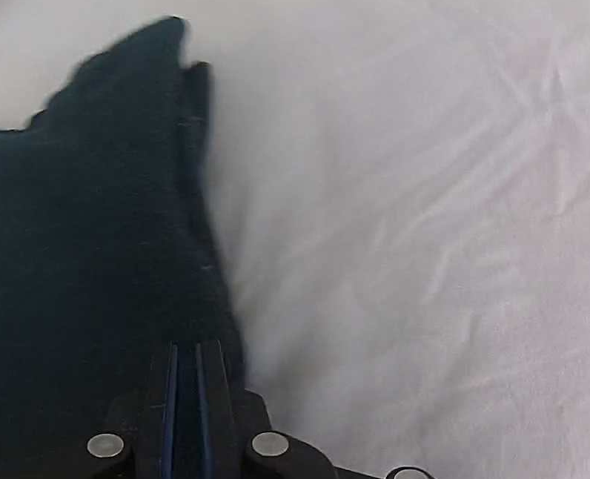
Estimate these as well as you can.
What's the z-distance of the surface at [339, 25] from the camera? 185 millimetres
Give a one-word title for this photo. Fabric
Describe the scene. A dark, greenish-blue piece of fabric lies on a wrinkled, whitish cloth. The black jaws of a gripper reach in from the bottom edge, over the dark fabric.
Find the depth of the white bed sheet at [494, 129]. 131 millimetres
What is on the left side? It is a piece of dark, greenish-blue fabric.
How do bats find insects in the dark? Many bats make high-pitched calls and listen for the echoes that bounce back.
